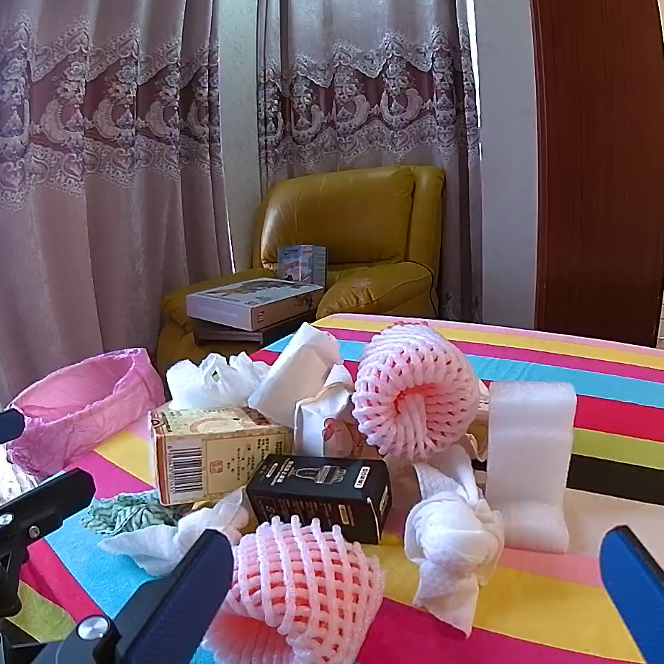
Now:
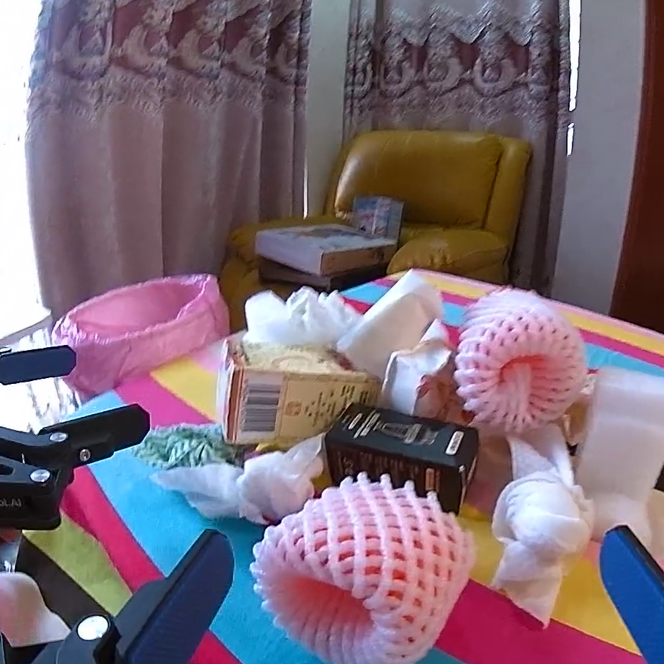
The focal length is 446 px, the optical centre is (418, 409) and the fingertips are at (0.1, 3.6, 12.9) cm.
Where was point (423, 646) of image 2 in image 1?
out of view
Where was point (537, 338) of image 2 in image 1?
[420, 368]
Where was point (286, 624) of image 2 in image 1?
[224, 658]
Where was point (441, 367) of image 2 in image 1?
[343, 409]
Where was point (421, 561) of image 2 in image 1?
[323, 587]
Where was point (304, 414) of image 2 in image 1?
[227, 470]
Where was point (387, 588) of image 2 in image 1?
[293, 614]
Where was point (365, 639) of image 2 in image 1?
out of view
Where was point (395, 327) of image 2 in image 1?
[297, 378]
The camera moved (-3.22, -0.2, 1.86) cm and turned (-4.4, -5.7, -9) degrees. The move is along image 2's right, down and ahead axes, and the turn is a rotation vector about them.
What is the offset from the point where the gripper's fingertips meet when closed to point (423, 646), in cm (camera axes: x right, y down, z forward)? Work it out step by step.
In image 1: out of view, so can't triangulate
Depth by eye ≈ 15.4 cm
Right of the camera ≈ 0.2 cm
Down from the camera ≈ 9.1 cm
Offset = (right, down, depth) - fingertips = (0.2, 9.1, 15.4) - (0.1, 3.6, 12.9) = (0.1, 5.5, 2.5) cm
Would closing now pinch that exact spot? no
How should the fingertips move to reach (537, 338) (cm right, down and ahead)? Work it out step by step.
In image 1: (420, 368)
Lens distortion: small
Without the rotation = (420, 368) rotated by (4.4, 5.7, 9) degrees = (474, 337)
Shift in x = 474 - 537 = -63 px
Pixels from centre = 474 - 418 = 56 px
Depth = (focal length * move right - pixels from centre * move ahead) / shift = (446 * (-3.22) - 56 * 1.86) / (-63) = (-1436.12 - 104.16) / (-63) = -1540.28 / (-63) = 24.4 cm
Right of the camera ≈ 6.8 cm
Down from the camera ≈ -4.1 cm
Offset = (right, down, depth) - fingertips = (6.8, -4.1, 24.4) - (0.1, 3.6, 12.9) = (6.7, -7.7, 11.5) cm
Would closing now pinch that exact spot? no
